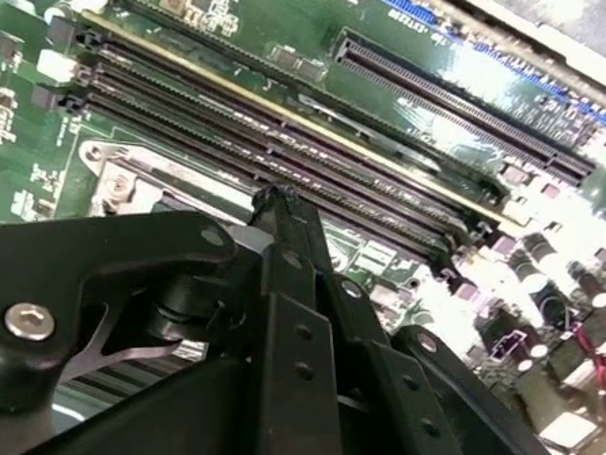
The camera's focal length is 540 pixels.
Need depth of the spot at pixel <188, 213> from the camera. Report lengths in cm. 11.3
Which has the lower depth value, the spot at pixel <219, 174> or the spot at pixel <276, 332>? spot at pixel <276, 332>
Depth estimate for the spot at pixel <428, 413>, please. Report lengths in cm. 8.7
